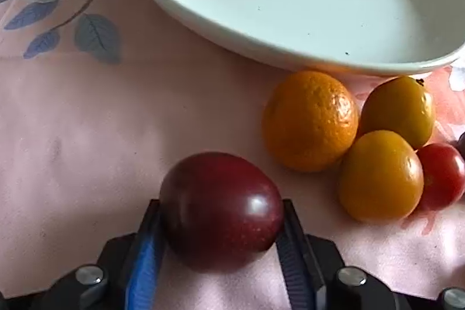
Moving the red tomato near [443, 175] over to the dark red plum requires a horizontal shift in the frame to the left.
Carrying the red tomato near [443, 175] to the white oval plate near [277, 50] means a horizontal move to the left in the frame.
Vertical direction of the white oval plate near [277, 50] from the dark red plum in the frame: up
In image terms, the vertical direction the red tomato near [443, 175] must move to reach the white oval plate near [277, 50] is up.
